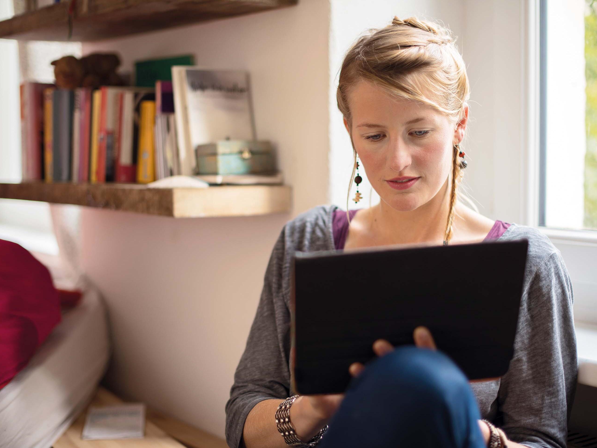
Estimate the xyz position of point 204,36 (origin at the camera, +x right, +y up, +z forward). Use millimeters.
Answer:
(-245, 489, 1483)

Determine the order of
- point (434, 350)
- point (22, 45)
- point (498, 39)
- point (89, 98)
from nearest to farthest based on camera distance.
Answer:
point (434, 350) < point (498, 39) < point (89, 98) < point (22, 45)

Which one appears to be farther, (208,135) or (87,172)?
(87,172)

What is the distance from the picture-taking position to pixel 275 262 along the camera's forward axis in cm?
109

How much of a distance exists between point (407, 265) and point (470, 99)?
2.84 ft

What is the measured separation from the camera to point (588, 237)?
3.90ft

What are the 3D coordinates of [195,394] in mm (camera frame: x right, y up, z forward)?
(-286, -474, 1583)

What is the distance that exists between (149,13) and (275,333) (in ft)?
2.74

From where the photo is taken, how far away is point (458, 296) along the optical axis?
625mm

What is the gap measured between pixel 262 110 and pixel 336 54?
0.26 metres

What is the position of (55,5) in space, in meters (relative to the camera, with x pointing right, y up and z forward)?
(-0.65, 0.58, 1.53)

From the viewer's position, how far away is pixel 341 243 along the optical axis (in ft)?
3.56

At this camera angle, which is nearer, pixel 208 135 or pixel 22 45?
pixel 208 135

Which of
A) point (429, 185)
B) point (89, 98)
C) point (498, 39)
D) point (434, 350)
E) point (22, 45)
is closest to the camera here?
point (434, 350)

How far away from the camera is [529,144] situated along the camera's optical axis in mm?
1269

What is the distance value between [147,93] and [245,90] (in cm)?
31

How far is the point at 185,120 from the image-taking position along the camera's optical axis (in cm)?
131

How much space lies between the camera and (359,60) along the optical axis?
0.90 meters

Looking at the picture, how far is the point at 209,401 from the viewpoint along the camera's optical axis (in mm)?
1535

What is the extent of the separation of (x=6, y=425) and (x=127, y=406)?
39 centimetres

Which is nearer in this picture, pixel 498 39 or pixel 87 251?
pixel 498 39

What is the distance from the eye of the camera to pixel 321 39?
1185 millimetres

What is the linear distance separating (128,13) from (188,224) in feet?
1.81
